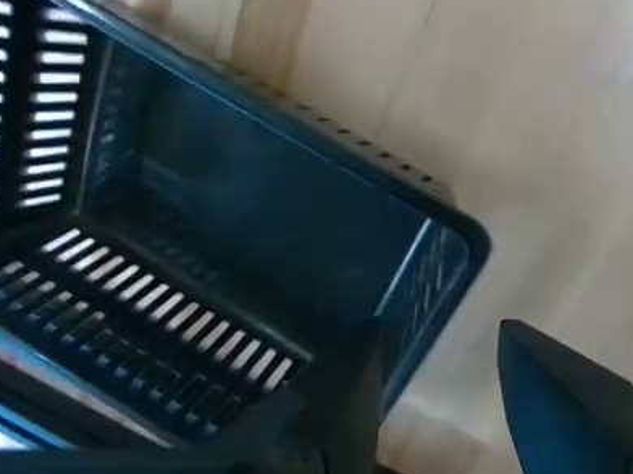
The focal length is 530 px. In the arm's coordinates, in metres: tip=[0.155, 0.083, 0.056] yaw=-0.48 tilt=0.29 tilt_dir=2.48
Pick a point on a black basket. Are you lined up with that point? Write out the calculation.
Black basket: at (181, 263)
Spot straight below the gripper: (459, 302)
Error right in the picture ≈ -0.118 m
Error up in the picture ≈ -0.015 m, ignoring height (the point only appears above the landing spot because of the viewpoint)
Picture right, in the arm's axes = (cos(yaw), sin(yaw)) = (cos(-0.48), sin(-0.48)) = (0.887, -0.462)
Picture up, in the arm's axes = (-sin(yaw), cos(yaw)) = (0.462, 0.887)
Move = error right · picture right + error up · picture up = -0.118 · (0.887, -0.462) + (-0.015) · (0.462, 0.887) = (-0.112, 0.041) m
Goal = tip + move = (0.155, 0.083) + (-0.112, 0.041) = (0.043, 0.124) m
Length of the move = √((-0.112)² + 0.041²) = 0.119 m
Lined up (within 0.02 m)? 0.119 ≥ 0.02, so no
